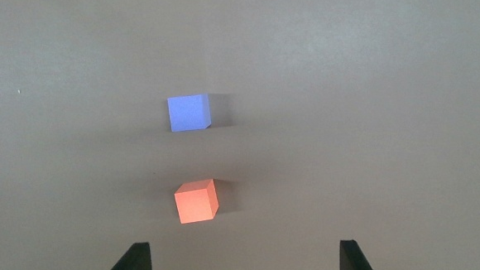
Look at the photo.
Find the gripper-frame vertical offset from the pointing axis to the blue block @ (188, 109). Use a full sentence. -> In the gripper's own frame, the vertical correction needed to align with the blue block @ (188, 109) is 1.9 in up.
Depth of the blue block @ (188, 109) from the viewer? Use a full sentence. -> The photo places the blue block @ (188, 109) at a depth of 22.1 in.
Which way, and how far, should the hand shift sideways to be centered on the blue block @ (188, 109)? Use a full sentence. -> I need to move sideways to line up with the blue block @ (188, 109), and the move is 4.8 in left.
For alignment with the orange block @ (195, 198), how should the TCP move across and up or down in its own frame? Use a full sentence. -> Aligning the claw with the orange block @ (195, 198) in the gripper's own frame takes 4.6 in left and 4.6 in down.
